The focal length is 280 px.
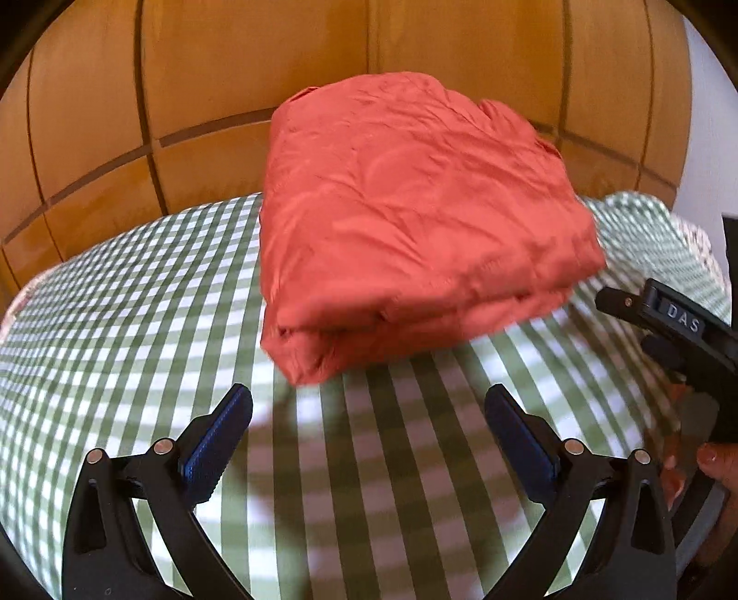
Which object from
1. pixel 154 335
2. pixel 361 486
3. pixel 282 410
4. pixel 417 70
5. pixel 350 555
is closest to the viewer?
pixel 350 555

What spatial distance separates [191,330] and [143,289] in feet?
0.40

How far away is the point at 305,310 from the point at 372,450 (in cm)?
8.0

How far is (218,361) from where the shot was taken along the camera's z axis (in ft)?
0.59

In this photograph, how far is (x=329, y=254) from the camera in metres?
0.13

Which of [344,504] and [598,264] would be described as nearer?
[344,504]

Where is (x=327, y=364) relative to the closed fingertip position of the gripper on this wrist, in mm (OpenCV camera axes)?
(-22, -6, 23)

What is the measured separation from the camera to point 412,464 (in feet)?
0.42

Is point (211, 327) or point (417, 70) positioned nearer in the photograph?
point (211, 327)

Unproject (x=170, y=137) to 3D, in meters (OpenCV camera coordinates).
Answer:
(-0.303, -0.268, 0.296)

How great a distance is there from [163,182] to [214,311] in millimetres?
325

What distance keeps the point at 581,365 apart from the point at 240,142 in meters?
0.49

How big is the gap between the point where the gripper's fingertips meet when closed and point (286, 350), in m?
0.04

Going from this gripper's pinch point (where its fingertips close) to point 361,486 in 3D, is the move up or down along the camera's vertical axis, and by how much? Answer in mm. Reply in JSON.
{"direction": "down", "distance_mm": 51}

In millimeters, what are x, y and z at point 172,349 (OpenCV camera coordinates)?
(-154, 30, 186)

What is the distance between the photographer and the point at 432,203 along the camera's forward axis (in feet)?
0.48

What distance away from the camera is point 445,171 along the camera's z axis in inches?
6.29

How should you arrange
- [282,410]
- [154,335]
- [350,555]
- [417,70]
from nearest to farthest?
[350,555] < [282,410] < [154,335] < [417,70]

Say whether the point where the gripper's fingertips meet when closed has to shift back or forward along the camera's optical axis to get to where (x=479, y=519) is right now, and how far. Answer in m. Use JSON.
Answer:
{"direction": "back", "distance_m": 0.028}

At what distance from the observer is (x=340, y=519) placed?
0.11 m

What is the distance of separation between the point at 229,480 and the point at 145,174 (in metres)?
0.48

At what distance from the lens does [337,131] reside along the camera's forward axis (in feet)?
0.65

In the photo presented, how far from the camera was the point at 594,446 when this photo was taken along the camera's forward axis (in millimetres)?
119

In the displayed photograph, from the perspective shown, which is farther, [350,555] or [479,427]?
[479,427]

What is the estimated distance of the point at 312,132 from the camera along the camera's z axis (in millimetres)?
206

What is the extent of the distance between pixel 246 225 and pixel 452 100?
279 millimetres

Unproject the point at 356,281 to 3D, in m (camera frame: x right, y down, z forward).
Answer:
(-0.005, -0.013, 0.126)
